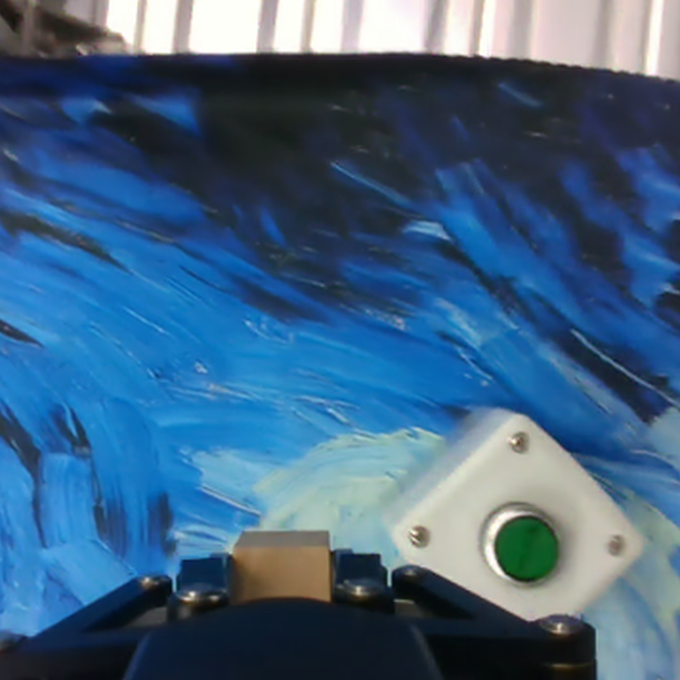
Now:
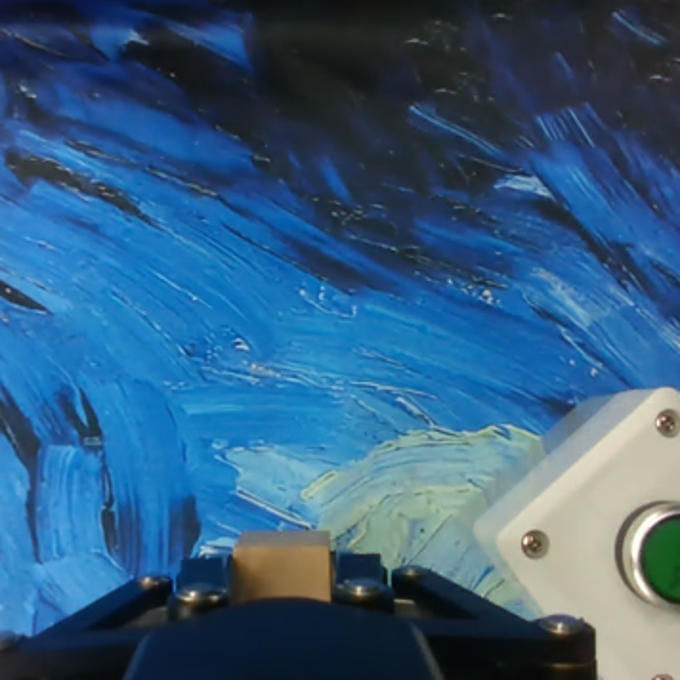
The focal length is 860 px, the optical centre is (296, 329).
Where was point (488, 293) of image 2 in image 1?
[400, 320]
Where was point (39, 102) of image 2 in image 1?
[20, 164]
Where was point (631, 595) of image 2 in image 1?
[490, 574]
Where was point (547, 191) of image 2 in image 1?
[445, 234]
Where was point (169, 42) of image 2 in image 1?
[129, 111]
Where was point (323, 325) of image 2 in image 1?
[266, 350]
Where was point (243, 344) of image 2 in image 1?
[202, 368]
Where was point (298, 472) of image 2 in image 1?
[251, 471]
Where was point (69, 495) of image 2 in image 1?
[66, 494]
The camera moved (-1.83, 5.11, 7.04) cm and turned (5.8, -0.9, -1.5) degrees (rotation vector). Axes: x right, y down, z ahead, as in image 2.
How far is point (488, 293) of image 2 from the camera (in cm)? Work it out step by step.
Match in image 1: (400, 320)
Lens distortion: small
Without the rotation = (400, 320) rotated by (-5.8, 0.9, 1.5) degrees = (413, 410)
Shift in y = 410 − 293 = 117 px
Pixels from centre = 410 − 329 = 81 px
Depth = (focal length × move down − pixels from centre × move ahead) / shift = (860 × 5.11 − 81 × 7.04) / 117 = (4394.6 − 570.24) / 117 = 3824.36 / 117 = 32.7 cm
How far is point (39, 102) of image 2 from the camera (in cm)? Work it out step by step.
Match in image 1: (20, 164)
Lens distortion: small
Without the rotation = (20, 164) rotated by (-5.8, 0.9, 1.5) degrees = (42, 247)
Shift in y = 247 − 102 = 145 px
Pixels from centre = 247 − 329 = -82 px
Depth = (focal length × move down − pixels from centre × move ahead) / shift = (860 × 5.11 − (-82) × 7.04) / 145 = (4394.6 − (-577.28)) / 145 = 4971.88 / 145 = 34.3 cm
